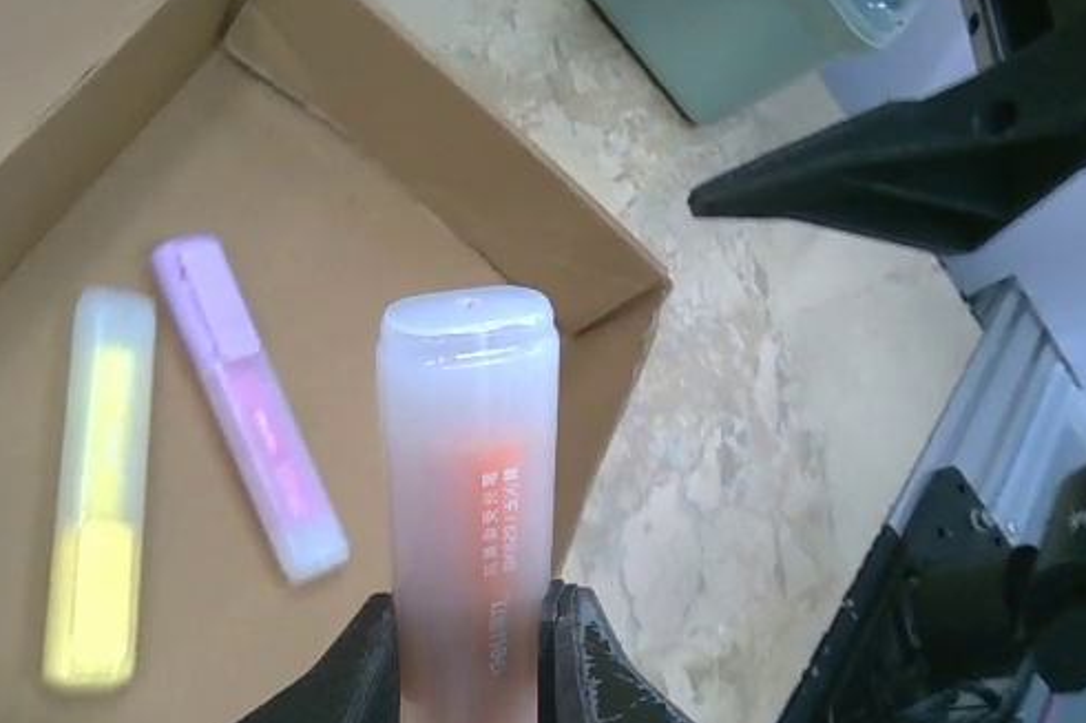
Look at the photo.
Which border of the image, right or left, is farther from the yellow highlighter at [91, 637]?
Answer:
Right
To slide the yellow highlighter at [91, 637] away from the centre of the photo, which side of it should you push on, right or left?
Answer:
Right
